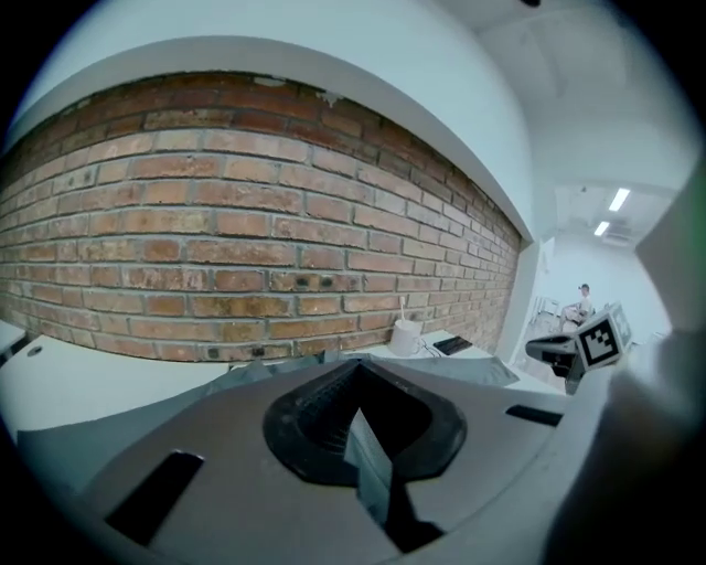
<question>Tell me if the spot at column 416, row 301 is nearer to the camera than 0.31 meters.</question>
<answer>No.</answer>
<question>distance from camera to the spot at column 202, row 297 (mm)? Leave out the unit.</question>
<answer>278</answer>
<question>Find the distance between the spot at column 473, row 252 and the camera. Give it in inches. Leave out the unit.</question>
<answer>28.3</answer>
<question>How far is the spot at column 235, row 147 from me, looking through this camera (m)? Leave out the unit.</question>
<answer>0.242</answer>
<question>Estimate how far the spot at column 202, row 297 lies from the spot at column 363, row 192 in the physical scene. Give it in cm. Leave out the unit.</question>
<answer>45.0</answer>
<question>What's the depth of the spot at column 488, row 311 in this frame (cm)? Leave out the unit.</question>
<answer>99.8</answer>
